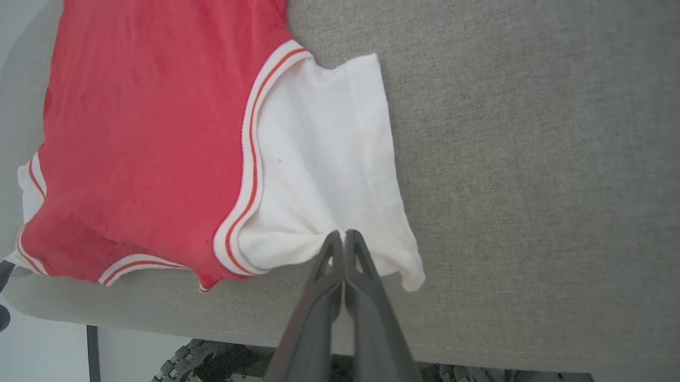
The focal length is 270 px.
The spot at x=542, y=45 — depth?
0.129m.
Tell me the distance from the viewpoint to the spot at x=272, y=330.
0.198m.
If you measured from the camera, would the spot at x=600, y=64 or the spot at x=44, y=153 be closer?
The spot at x=600, y=64.
